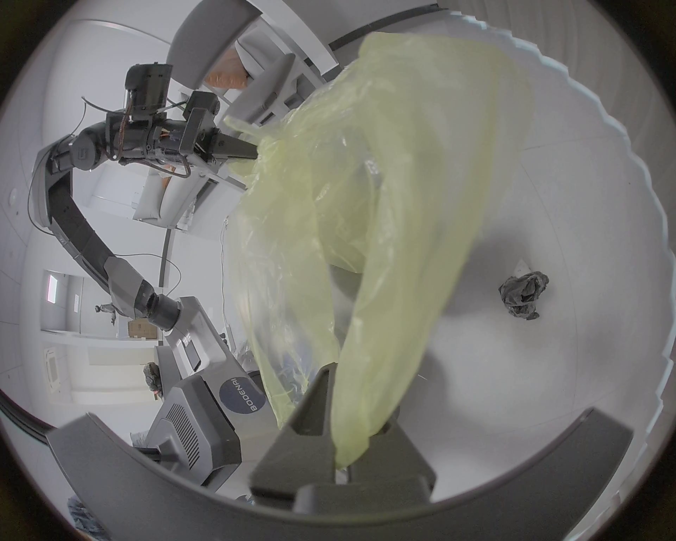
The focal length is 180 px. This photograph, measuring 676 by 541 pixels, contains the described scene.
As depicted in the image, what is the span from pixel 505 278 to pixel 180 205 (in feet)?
8.713

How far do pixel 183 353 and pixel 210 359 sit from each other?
115mm

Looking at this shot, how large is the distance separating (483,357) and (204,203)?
8.052ft

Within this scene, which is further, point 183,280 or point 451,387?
point 183,280

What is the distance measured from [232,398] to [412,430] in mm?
521

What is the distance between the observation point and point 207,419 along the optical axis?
179mm

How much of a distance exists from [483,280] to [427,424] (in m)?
0.440

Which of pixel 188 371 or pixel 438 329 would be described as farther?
pixel 438 329

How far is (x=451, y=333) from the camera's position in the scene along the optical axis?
421mm

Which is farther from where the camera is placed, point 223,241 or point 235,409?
point 223,241

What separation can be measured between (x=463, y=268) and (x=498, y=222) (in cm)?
16.7

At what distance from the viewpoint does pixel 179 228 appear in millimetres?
2076

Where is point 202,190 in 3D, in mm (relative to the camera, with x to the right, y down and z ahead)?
(-1690, -1011, 1861)

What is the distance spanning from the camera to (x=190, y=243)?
1732mm

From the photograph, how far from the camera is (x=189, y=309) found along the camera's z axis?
399 mm

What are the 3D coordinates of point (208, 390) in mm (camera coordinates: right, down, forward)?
(-207, 192, 223)

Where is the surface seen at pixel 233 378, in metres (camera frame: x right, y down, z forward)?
(-0.184, 0.190, 0.267)

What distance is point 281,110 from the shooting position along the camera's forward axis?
12.49 inches

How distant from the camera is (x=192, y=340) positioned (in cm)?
34.6

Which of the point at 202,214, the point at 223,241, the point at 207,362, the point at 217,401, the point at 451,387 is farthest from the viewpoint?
the point at 202,214

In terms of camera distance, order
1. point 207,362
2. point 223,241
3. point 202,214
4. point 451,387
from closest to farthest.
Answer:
point 207,362 → point 451,387 → point 223,241 → point 202,214

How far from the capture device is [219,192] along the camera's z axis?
1446 millimetres

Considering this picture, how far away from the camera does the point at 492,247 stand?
1.284 feet
